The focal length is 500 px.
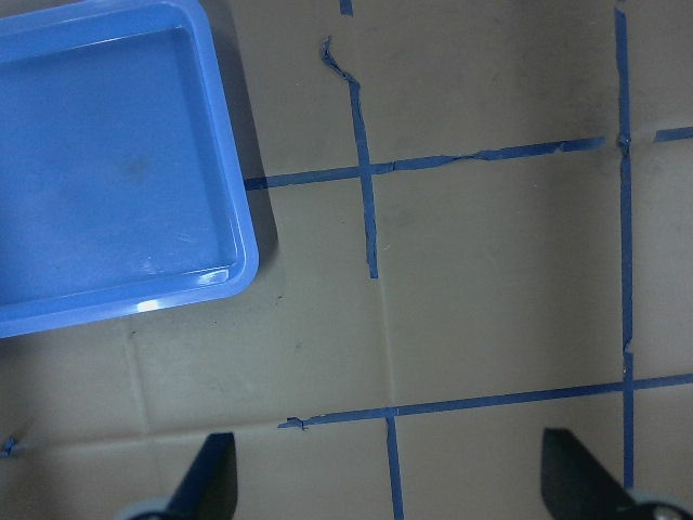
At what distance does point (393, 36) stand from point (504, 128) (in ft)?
0.421

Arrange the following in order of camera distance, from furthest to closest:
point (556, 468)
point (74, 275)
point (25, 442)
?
point (25, 442) > point (74, 275) > point (556, 468)

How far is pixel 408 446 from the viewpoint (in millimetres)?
508

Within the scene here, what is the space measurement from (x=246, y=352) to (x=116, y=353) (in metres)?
0.127

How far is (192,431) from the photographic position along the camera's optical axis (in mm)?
505

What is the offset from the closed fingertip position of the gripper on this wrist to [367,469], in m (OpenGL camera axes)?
(0.004, -0.158, -0.353)

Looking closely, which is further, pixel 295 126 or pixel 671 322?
pixel 671 322

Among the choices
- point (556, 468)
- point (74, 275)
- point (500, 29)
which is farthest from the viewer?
point (74, 275)

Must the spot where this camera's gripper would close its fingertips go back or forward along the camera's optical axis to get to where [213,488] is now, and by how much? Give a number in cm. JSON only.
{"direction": "back", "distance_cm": 3.8}

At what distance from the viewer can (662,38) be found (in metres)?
0.441

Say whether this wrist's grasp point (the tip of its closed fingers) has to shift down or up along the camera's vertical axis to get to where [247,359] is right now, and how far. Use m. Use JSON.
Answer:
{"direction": "down", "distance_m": 0.041}

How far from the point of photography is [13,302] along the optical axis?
0.480 meters

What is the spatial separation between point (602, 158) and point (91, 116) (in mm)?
467

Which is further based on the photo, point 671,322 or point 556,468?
point 671,322

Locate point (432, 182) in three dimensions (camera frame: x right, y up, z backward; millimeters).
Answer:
(73, 68, -463)

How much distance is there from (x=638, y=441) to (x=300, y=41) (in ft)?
1.678

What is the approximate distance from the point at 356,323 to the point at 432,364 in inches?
3.38

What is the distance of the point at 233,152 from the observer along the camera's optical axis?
429 millimetres

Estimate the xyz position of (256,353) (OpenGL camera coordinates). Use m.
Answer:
(-0.095, -0.095, -0.491)

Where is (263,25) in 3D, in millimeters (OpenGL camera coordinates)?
(-78, 203, -439)

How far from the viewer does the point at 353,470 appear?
1.683ft

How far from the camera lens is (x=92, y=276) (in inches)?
18.72

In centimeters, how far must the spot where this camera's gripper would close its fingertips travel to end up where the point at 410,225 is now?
32.5

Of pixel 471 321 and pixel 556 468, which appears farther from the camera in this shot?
pixel 471 321

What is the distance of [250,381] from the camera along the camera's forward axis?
1.626 feet

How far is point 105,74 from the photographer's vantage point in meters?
0.444

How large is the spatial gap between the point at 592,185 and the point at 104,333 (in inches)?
19.11
